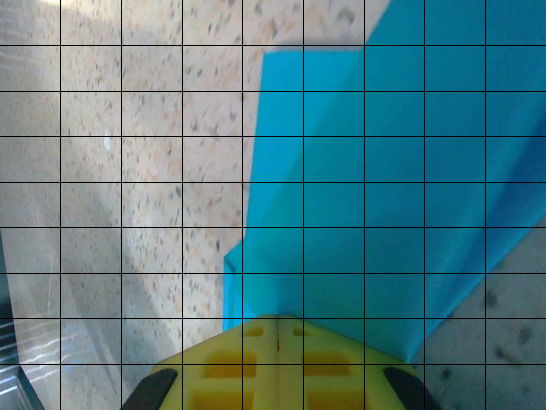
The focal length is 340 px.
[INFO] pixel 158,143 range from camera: 0.135 metres
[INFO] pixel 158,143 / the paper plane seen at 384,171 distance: 0.101 metres
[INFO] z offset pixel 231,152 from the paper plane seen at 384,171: 0.040 metres
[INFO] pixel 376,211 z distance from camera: 0.066 metres
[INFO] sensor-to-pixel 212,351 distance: 0.071 metres
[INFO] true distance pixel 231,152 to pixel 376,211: 0.054 metres
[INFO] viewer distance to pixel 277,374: 0.062 metres
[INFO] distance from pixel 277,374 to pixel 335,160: 0.044 metres
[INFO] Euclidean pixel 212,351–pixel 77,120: 0.190 metres
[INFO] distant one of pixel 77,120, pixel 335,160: Pixel 77,120
